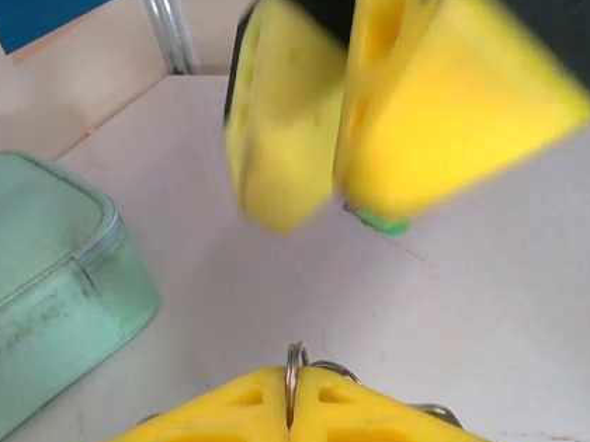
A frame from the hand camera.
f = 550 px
Question: Quick sanity check: the surface at (524, 79) more than 4 cm out from the camera?
Answer: Yes

Question: Give me the depth of the surface at (174, 160). (Unit: cm) Tell me briefly.
Answer: 61.3 cm, roughly.

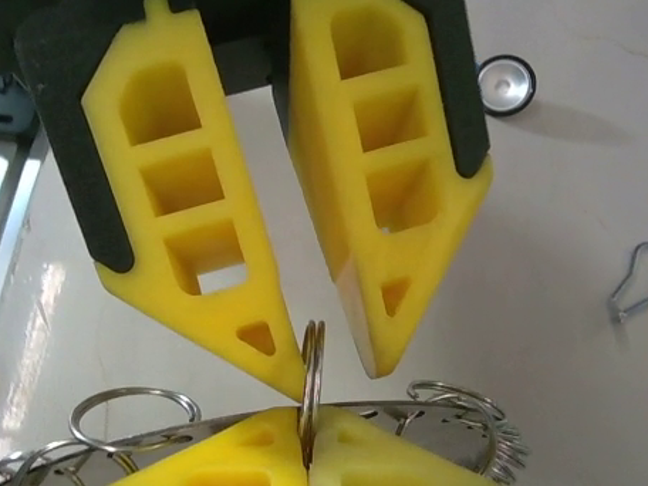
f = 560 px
Question: Quick sanity check: the surface at (533, 44) more than 20 cm out from the camera?
Answer: Yes

Question: Give me the depth of the surface at (600, 228). (Unit: cm) Tell me briefly.
Answer: 38.9 cm, roughly.

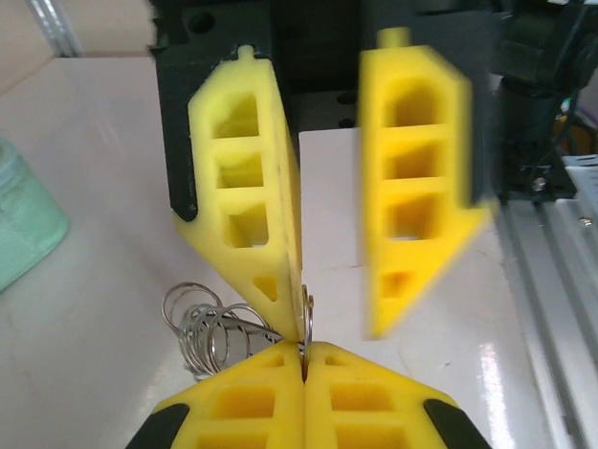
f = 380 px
Question: Quick sanity check: the surface at (205, 257) more than 17 cm out from the camera?
Answer: No

Question: Give me the depth of the surface at (448, 243). (Unit: cm) Tell me briefly.
Answer: 7.8 cm, roughly.

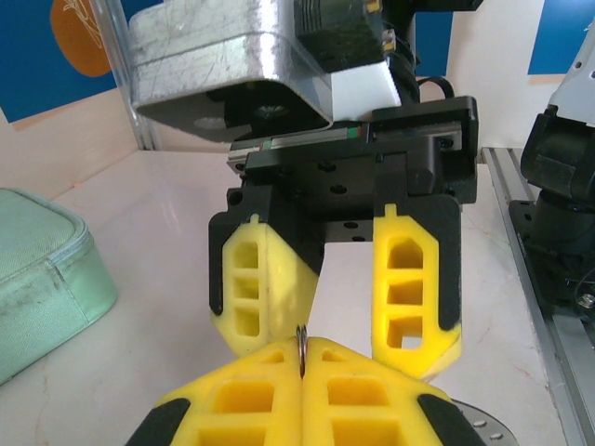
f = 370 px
Question: Quick sanity check: the surface at (272, 214) more than 5.8 cm out from the camera?
Answer: Yes

Question: Give me the depth of the surface at (123, 60). (Unit: cm) Tell me briefly.
Answer: 76.7 cm, roughly.

